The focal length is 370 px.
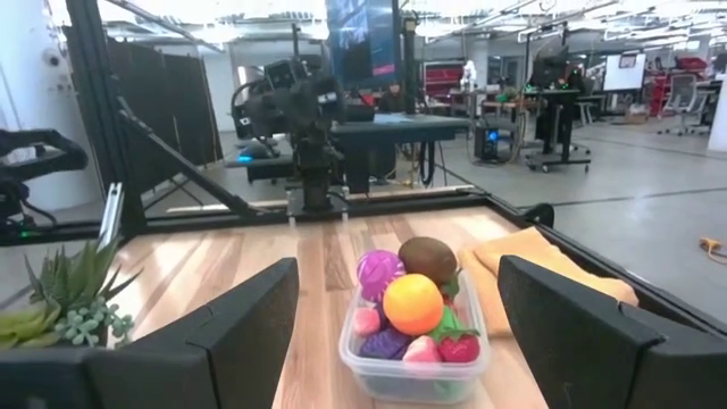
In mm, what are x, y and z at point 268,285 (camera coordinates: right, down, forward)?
(-22, 18, 85)

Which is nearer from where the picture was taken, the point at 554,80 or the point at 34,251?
the point at 34,251

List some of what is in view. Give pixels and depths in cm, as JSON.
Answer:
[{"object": "tupperware", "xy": [411, 384], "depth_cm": 29.0}]

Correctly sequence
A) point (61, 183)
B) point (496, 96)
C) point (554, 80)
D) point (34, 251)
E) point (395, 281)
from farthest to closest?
point (496, 96)
point (554, 80)
point (61, 183)
point (34, 251)
point (395, 281)

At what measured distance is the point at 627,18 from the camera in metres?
5.03

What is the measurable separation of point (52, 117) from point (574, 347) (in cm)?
432.6

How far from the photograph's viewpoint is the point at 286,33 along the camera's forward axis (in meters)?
4.81

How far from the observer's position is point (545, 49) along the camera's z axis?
14.642ft

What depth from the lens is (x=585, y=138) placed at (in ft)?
18.61

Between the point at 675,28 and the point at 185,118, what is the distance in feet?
21.46

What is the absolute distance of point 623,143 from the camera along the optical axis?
534.8cm

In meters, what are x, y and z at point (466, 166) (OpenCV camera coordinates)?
(1.359, -0.547, 4.974)

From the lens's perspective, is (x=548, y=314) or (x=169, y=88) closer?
(x=548, y=314)

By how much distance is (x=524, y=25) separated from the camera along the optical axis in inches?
200.37

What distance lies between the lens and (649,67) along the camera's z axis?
5.26 m

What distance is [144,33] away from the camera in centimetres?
445.8

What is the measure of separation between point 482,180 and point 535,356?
439.7 centimetres

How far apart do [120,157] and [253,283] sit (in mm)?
728
